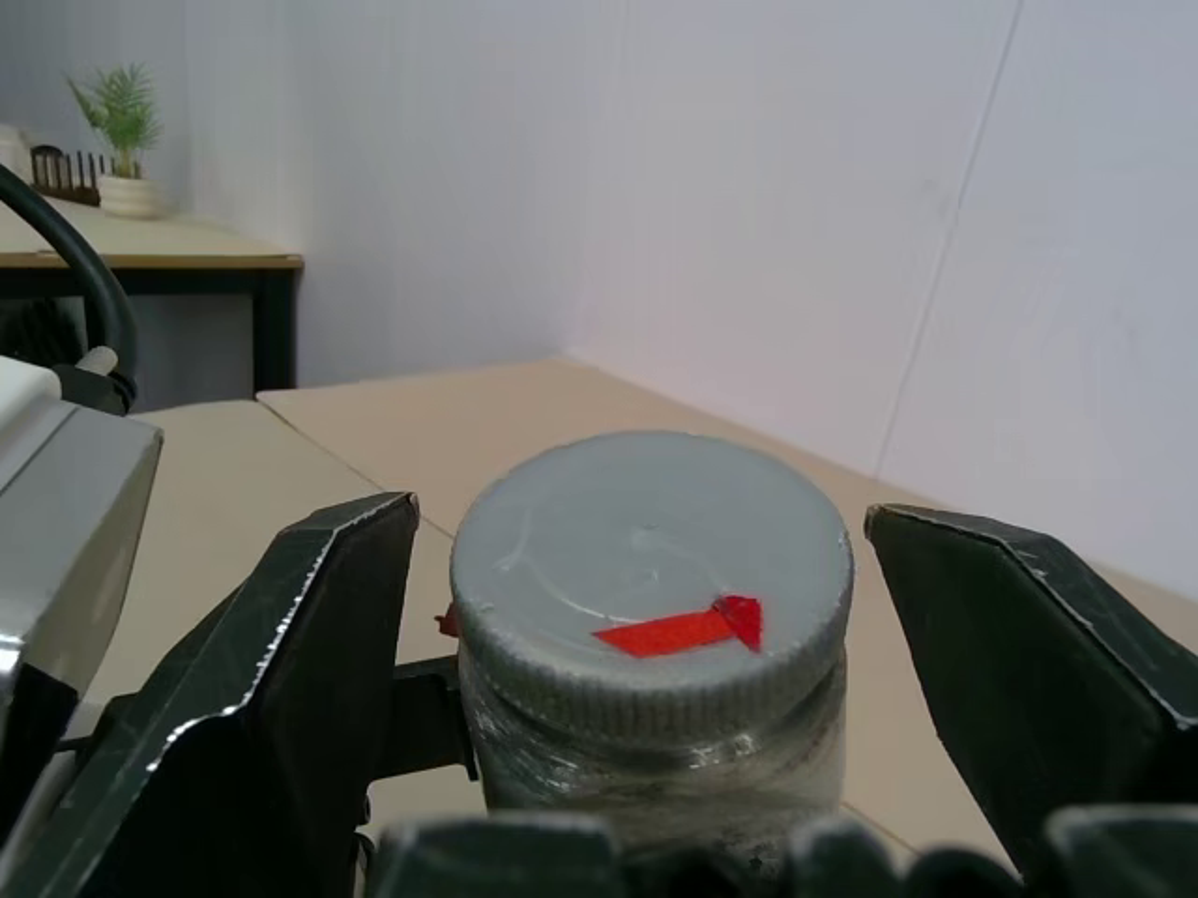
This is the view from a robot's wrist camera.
> Looking at the picture, what's the actual width of the grey lid? Answer in a sentence.
The grey lid is approximately 4.1 centimeters in width.
> Estimate the true distance between the jar located at [704, 743] and the grey lid located at [618, 528]. Answer in a sentence.
The distance of the jar located at [704, 743] from the grey lid located at [618, 528] is about 2.4 centimeters.
